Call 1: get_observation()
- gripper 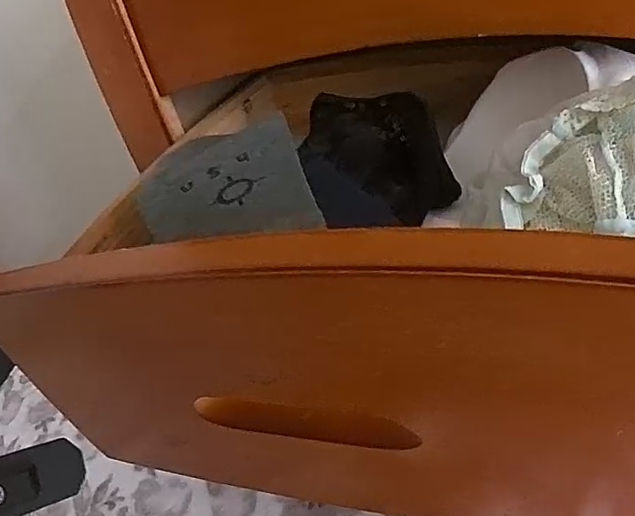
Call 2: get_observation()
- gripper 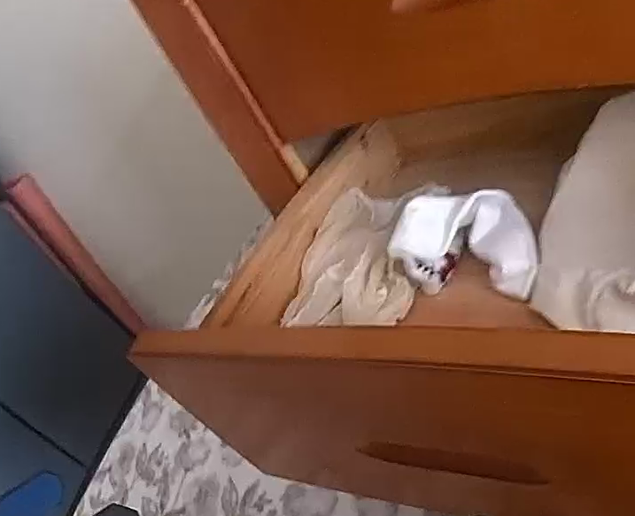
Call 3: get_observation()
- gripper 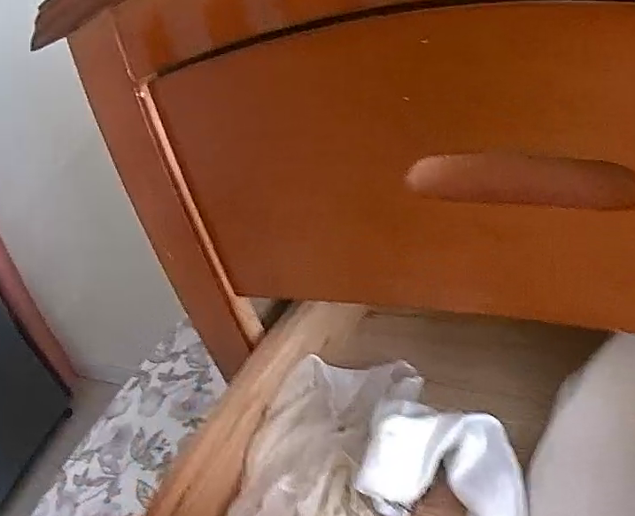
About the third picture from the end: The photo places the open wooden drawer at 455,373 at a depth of 14.7 cm.
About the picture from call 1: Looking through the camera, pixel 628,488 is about 14.8 cm away.
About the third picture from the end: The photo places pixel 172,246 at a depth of 18.0 cm.
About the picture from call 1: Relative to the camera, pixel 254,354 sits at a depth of 18.1 cm.
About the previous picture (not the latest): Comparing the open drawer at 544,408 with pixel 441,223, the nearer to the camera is the open drawer at 544,408.
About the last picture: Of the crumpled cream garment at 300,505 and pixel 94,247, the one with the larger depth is pixel 94,247.
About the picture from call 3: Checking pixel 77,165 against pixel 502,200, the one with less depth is pixel 502,200.
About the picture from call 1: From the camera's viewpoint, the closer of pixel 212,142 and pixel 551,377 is pixel 551,377.
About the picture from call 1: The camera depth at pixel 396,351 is 15.2 cm.
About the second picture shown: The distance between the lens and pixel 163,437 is 71.4 cm.
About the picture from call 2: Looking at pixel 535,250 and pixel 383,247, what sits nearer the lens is pixel 535,250.
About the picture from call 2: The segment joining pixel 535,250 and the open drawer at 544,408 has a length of 16.9 cm.
